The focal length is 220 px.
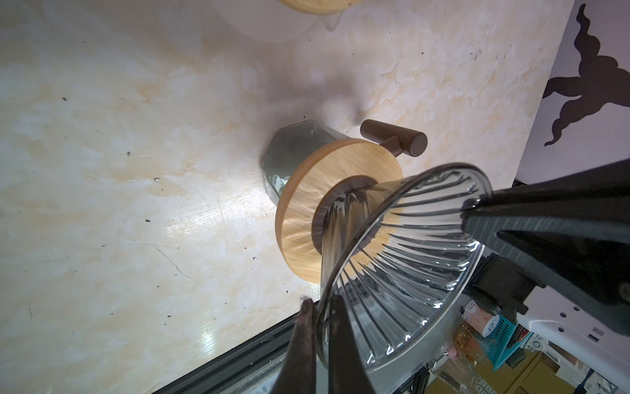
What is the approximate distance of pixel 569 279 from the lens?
0.104 m

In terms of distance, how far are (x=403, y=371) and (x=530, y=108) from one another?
0.687 m

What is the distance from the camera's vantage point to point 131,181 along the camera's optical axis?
0.569 feet

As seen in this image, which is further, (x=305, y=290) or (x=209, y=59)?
(x=305, y=290)

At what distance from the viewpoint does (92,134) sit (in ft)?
0.503

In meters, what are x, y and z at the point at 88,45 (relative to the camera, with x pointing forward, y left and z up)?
(0.138, 0.145, 0.083)

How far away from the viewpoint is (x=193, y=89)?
0.562 feet

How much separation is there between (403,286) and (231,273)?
0.186 m

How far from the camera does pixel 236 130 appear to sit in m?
0.197

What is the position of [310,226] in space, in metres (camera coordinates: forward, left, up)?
(0.137, 0.005, -0.023)

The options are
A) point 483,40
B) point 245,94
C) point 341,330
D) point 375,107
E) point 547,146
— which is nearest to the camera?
point 341,330

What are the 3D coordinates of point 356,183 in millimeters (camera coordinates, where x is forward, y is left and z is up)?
(141, -24, 2)

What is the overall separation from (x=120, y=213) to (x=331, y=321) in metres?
0.194

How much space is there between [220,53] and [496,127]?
1.539 ft

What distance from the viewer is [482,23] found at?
0.295 m

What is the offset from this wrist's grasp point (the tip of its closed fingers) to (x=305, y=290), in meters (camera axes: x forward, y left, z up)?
(0.221, 0.017, -0.087)

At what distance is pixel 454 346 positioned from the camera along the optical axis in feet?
2.382

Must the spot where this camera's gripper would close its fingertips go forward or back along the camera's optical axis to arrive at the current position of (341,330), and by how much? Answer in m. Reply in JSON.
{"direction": "back", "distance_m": 0.021}

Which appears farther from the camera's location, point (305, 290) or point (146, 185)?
point (305, 290)

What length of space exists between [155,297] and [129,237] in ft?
0.220

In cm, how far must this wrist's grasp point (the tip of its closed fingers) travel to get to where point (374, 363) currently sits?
6.4

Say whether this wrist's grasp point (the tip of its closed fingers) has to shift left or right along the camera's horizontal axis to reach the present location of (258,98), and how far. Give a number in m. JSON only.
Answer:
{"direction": "left", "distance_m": 0.053}

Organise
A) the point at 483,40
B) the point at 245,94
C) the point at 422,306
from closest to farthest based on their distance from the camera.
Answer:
1. the point at 422,306
2. the point at 245,94
3. the point at 483,40

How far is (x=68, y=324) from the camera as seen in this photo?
0.188 metres

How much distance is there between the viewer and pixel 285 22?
18.5cm

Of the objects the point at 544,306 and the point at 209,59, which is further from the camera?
the point at 544,306

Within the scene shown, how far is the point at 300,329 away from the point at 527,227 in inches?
4.40
